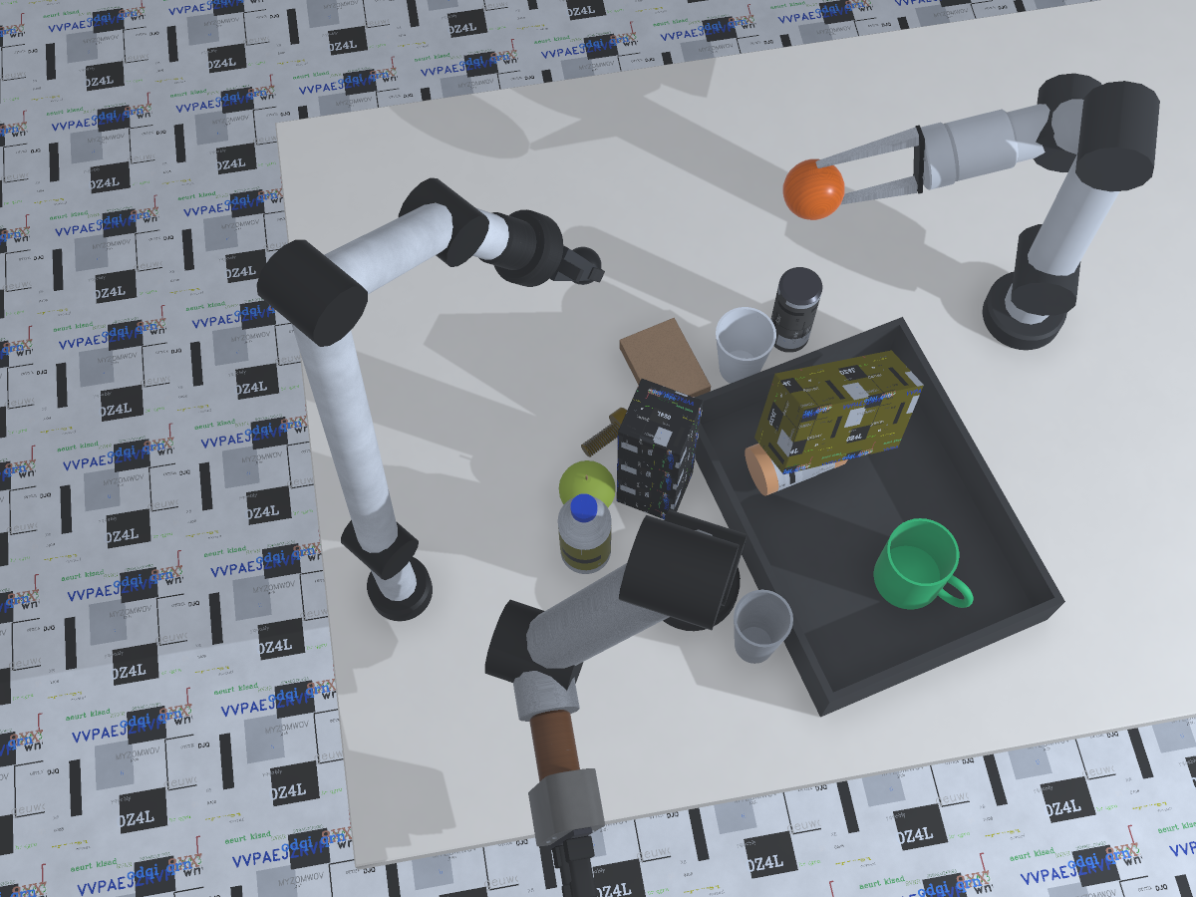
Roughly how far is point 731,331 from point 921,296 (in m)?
0.273

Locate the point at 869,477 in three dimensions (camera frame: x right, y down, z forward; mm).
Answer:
(337, 36, 1776)

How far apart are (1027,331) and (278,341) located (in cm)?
147.2

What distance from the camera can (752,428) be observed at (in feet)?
5.917

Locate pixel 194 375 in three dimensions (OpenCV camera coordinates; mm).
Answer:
(-761, -138, 2705)

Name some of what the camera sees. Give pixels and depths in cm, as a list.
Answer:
- bolt (605, 434): 177.5 cm
- mug (920, 563): 172.8 cm

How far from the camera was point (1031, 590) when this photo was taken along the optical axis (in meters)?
1.696

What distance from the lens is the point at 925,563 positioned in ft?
5.669

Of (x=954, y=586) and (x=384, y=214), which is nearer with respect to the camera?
(x=954, y=586)

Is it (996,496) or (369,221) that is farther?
(369,221)

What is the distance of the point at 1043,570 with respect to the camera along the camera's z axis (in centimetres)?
165.2

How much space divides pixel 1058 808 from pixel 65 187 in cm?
220.3

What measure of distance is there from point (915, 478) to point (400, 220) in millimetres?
817

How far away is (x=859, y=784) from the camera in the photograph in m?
2.399

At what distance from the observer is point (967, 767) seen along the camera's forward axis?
7.904ft

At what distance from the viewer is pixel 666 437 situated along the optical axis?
1.568 metres

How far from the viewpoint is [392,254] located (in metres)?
1.179

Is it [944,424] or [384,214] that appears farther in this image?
[384,214]
